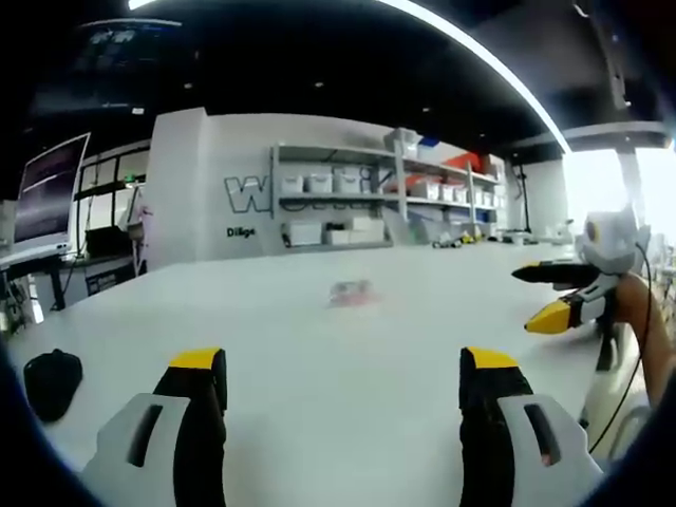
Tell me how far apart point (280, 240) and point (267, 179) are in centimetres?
82.5

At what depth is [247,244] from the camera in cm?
259.9

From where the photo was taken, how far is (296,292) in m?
0.471

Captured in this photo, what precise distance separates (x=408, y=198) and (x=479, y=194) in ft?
5.763

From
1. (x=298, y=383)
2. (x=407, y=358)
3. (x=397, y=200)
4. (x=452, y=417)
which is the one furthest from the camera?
(x=397, y=200)

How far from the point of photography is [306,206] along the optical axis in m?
2.826

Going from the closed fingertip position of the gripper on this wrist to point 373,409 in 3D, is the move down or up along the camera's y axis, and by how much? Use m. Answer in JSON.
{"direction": "down", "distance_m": 0.060}

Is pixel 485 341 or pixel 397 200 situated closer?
pixel 485 341

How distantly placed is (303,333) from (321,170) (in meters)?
2.946

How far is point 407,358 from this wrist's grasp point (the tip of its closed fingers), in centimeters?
11.1

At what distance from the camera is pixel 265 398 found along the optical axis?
0.144 m

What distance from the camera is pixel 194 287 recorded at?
1.698 feet

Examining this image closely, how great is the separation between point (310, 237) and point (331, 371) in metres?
2.551

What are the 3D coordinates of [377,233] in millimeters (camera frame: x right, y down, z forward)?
(423, -256, 2745)

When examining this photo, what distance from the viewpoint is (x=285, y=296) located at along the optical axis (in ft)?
1.444

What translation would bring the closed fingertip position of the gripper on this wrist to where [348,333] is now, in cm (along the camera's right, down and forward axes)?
(0.8, 4.6, 14.2)

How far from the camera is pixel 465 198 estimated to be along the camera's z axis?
11.369 ft

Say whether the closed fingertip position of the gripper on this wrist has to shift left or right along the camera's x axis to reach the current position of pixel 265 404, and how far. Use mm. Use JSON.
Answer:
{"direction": "left", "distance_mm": 57}

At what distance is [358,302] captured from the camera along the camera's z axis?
38.2cm

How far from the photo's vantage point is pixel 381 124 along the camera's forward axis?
131.28 inches

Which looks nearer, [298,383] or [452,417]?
[452,417]

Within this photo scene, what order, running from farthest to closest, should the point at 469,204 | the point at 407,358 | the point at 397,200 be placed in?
the point at 469,204, the point at 397,200, the point at 407,358

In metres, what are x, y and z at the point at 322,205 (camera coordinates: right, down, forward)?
(-0.270, -0.648, 2.909)

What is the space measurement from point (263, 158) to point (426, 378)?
3.064 metres

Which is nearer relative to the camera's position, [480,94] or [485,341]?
[485,341]

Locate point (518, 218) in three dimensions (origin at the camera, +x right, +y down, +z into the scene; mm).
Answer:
(3681, -771, 3638)

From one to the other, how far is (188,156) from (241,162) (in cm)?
73.8
